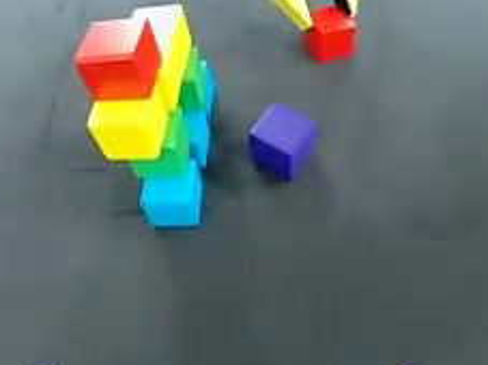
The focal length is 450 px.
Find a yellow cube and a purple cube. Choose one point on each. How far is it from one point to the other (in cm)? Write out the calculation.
Yellow cube: pixel (127, 129), depth ≈ 21.2 cm
Purple cube: pixel (284, 132), depth ≈ 26.9 cm
Offset across the image ≈ 8.3 cm
Depth offset = 26.9 − 21.2 = 5.7 cm
Total distance = √(offset across the image² + depth offset²) = √(8.3² + 5.7²) = 10.1 cm
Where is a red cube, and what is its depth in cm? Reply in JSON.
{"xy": [117, 54], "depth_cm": 19.2}
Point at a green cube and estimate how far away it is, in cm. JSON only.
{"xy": [170, 164], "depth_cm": 25.0}
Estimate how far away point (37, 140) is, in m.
0.333
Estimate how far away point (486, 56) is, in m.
0.321
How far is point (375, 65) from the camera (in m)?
0.327
